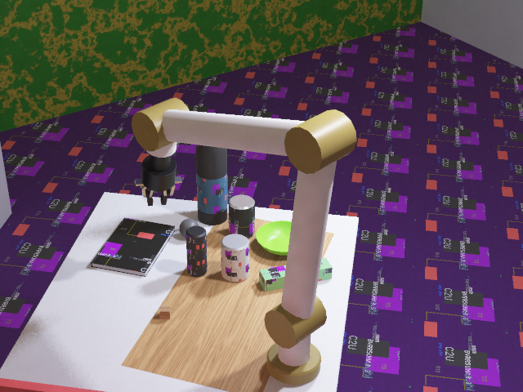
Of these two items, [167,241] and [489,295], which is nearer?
[167,241]

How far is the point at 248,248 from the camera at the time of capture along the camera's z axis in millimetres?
2343

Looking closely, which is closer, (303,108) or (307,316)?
(307,316)

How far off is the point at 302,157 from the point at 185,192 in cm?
270.3

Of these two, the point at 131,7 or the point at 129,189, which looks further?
the point at 131,7

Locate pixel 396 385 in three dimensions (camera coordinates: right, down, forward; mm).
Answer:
(494, 695, 3284)

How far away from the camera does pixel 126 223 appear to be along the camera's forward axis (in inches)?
101.71

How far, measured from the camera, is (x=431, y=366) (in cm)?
337.4

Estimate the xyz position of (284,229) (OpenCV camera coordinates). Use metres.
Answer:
(0.066, 0.097, 2.559)

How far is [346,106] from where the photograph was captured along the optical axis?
520.4 centimetres

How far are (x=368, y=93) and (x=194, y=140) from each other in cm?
350.7

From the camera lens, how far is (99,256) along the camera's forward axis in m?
2.445

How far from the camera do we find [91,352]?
2143 mm

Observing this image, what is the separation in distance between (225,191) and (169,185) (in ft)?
1.339

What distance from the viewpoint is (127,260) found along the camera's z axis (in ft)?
7.984

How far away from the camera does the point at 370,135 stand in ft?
16.118

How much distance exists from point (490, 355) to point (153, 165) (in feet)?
6.052

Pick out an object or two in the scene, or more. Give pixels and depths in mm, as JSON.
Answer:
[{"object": "can", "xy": [242, 216], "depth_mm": 2495}]
